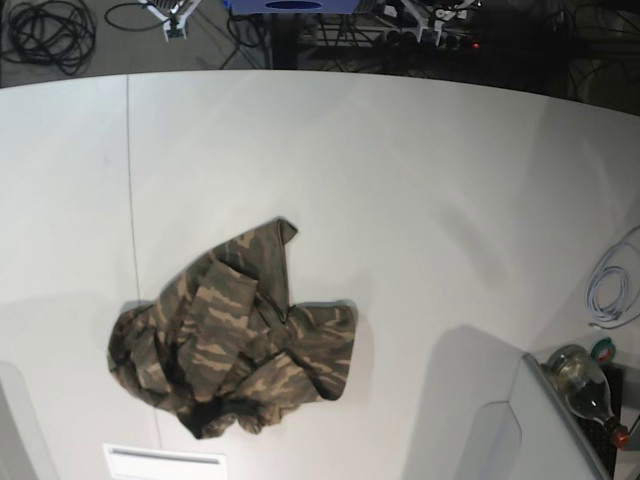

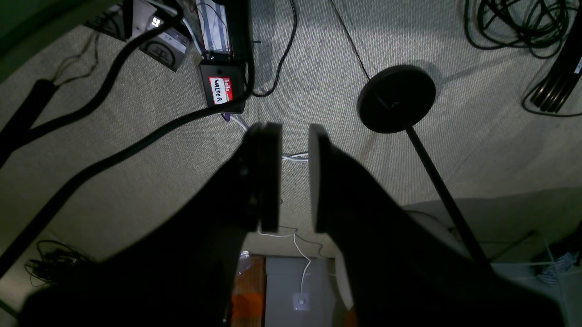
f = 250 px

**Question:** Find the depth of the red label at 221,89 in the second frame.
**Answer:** The camera sees the red label at 221,89 in the second frame at a depth of 61.0 cm.

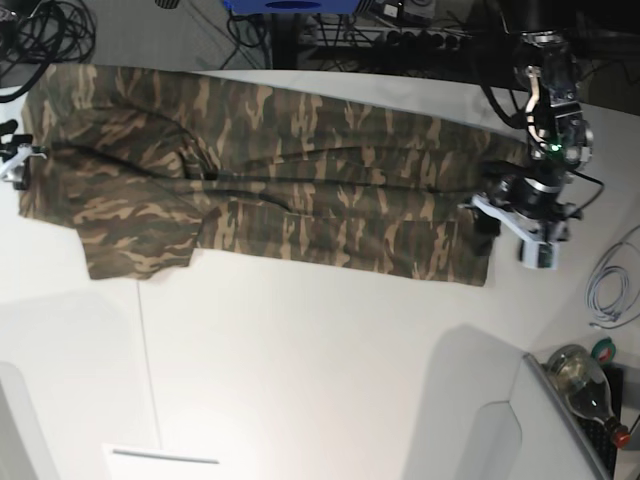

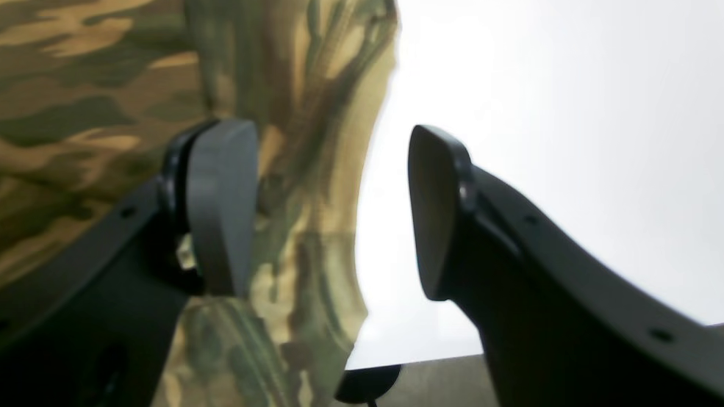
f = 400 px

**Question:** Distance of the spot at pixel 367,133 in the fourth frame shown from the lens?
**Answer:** From the lens, the spot at pixel 367,133 in the fourth frame shown is about 20.7 cm away.

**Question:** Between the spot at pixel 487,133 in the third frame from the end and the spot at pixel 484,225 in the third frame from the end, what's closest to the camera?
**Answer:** Of the spot at pixel 487,133 in the third frame from the end and the spot at pixel 484,225 in the third frame from the end, nearest the camera position is the spot at pixel 487,133 in the third frame from the end.

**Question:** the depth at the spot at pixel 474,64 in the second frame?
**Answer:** Looking through the camera, the spot at pixel 474,64 in the second frame is about 67.2 cm away.

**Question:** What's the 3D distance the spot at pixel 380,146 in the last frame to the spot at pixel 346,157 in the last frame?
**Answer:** Measured in 3D, the distance from the spot at pixel 380,146 in the last frame to the spot at pixel 346,157 in the last frame is 2.2 cm.

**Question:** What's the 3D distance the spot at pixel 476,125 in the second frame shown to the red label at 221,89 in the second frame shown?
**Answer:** Measured in 3D, the distance from the spot at pixel 476,125 in the second frame shown to the red label at 221,89 in the second frame shown is 80.8 cm.

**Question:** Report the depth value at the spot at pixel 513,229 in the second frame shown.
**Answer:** Along the camera's viewing axis, the spot at pixel 513,229 in the second frame shown is 127.6 cm out.

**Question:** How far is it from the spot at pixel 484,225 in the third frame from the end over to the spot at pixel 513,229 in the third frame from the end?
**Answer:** The segment joining the spot at pixel 484,225 in the third frame from the end and the spot at pixel 513,229 in the third frame from the end has a length of 18.2 cm.

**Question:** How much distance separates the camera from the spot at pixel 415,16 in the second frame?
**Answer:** The camera sees the spot at pixel 415,16 in the second frame at a depth of 58.7 cm.

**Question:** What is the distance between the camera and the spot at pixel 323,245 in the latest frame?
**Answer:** The depth of the spot at pixel 323,245 in the latest frame is 20.7 cm.

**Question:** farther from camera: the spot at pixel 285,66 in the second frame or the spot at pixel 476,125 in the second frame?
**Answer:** Comparing the spot at pixel 285,66 in the second frame with the spot at pixel 476,125 in the second frame, the object at greater depth is the spot at pixel 476,125 in the second frame.

